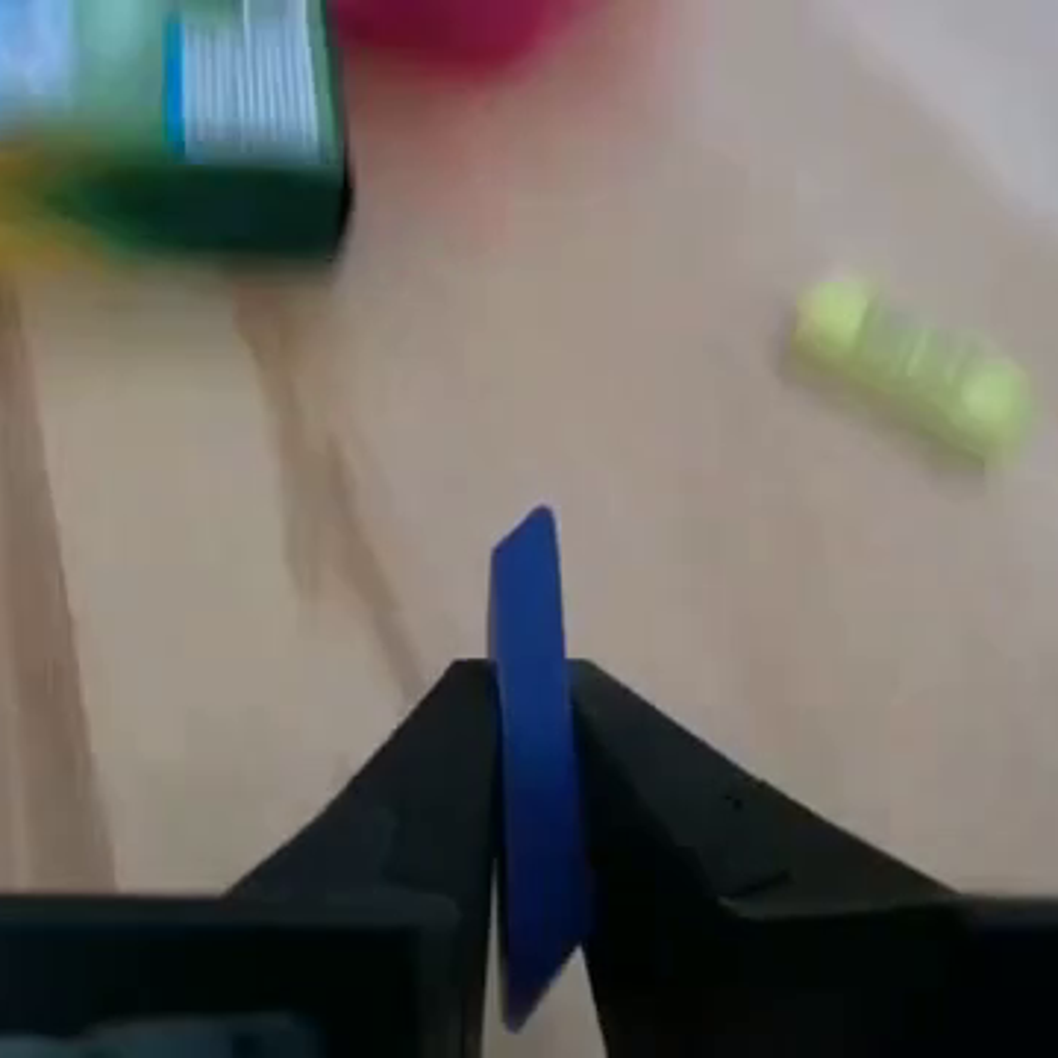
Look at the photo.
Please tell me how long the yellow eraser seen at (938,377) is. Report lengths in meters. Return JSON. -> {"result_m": 0.048}
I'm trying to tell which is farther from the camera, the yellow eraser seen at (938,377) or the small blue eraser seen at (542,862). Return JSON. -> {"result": "yellow eraser"}
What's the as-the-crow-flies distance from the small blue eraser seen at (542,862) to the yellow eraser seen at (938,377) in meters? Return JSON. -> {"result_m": 0.147}
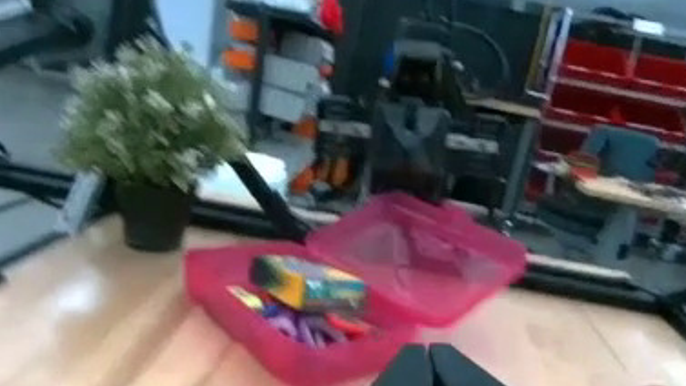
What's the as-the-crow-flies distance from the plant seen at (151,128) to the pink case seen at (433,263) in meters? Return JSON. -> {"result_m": 0.309}
